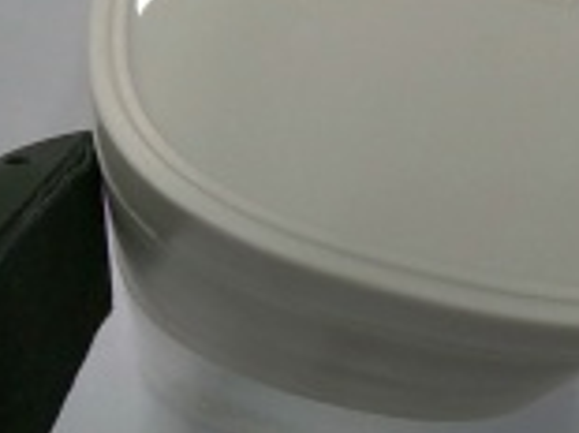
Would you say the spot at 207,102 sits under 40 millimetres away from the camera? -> no
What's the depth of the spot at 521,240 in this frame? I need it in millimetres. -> 69
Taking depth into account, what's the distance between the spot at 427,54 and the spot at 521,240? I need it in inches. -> 0.8
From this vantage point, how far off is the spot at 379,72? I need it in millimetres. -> 74
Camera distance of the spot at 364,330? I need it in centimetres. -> 7.5
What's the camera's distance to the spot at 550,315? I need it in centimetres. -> 7.3
